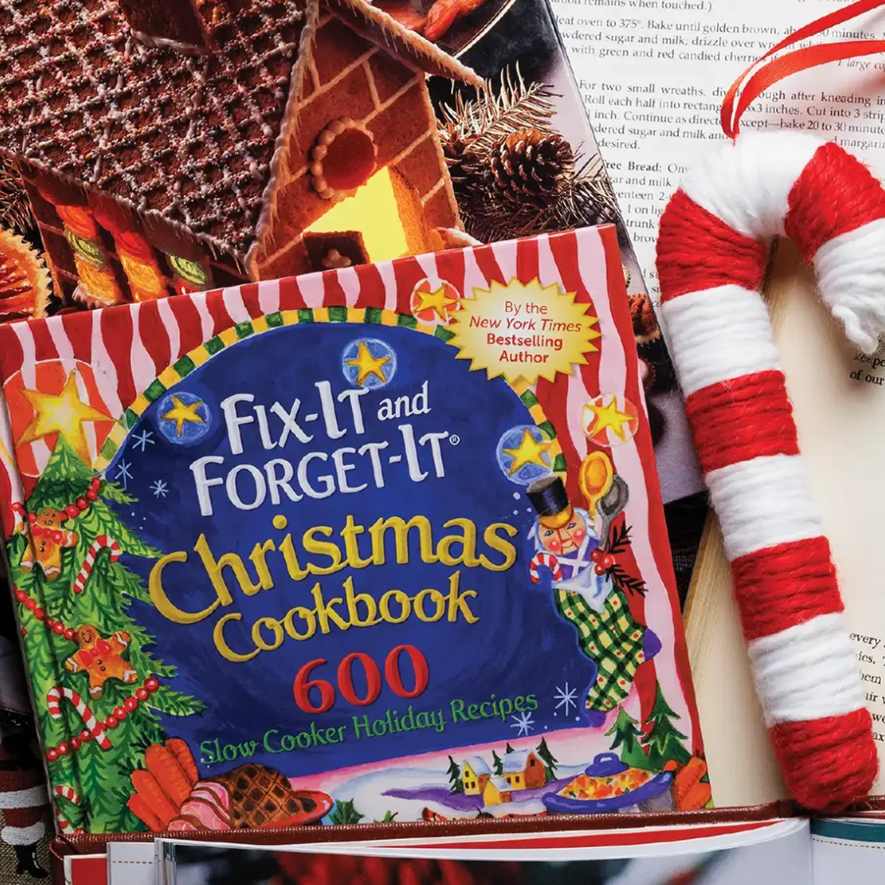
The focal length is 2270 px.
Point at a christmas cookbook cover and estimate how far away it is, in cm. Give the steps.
Position in the image: (345, 550)
Endpoints: (3, 531), (667, 568)
Apparent span = √((667 - 3)² + (568 - 531)²) = 665 px
True span ≈ 21.9 cm
Depth = focal length × true span / apparent span = 2270 × 21.9 / 665 = 74.8 cm
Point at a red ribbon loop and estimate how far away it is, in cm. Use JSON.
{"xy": [845, 48], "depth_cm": 78.2}
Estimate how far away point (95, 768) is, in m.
0.74
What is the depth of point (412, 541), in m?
0.75
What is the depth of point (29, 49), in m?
0.78
